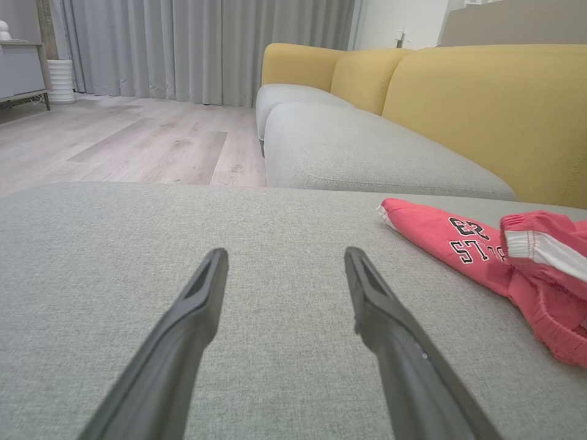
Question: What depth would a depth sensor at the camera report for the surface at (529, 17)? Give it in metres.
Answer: 1.141 m, roughly.

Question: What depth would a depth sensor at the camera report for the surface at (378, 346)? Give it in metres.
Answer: 0.078 m, roughly.

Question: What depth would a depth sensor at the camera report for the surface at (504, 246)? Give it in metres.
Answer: 0.234 m, roughly.

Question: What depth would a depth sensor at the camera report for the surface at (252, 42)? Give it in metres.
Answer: 3.295 m, roughly.

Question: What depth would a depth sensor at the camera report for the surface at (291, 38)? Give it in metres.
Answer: 3.327 m, roughly.

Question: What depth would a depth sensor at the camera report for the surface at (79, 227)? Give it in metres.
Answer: 0.290 m, roughly.

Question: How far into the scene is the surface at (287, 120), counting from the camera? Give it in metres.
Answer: The surface at (287, 120) sits about 1.126 m away.

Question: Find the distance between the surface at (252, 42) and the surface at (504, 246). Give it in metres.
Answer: Roughly 3.688 m in a straight line.

